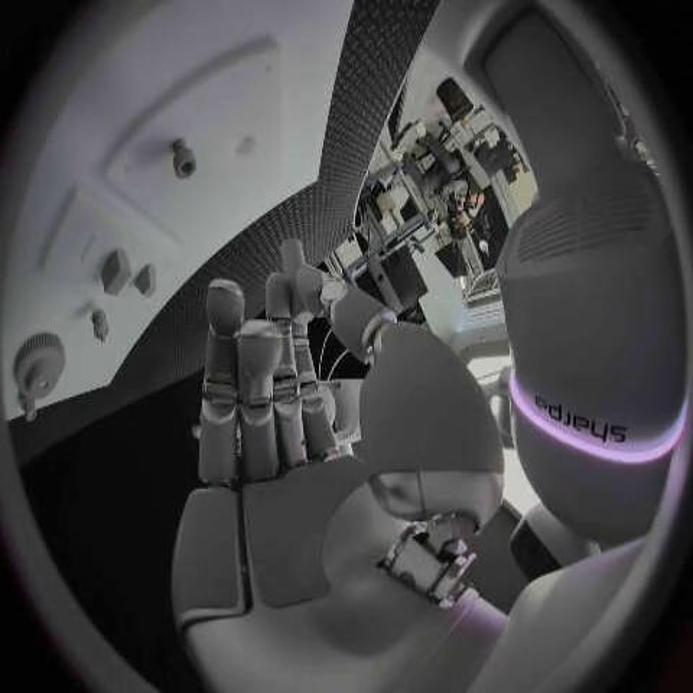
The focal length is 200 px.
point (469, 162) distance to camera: 1.4 m
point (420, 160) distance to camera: 1.6 m
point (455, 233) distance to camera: 1.9 m
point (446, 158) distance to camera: 1.4 m
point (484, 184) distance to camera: 1.6 m
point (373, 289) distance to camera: 1.1 m
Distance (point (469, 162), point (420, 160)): 0.5 m
